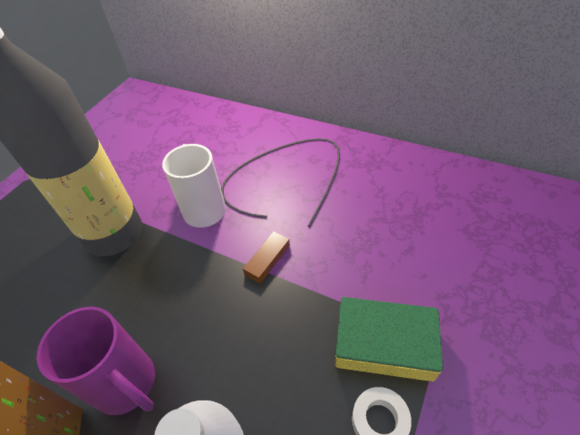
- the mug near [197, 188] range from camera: 0.534m
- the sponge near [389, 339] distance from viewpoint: 0.434m
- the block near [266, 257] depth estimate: 0.534m
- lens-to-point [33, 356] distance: 0.482m
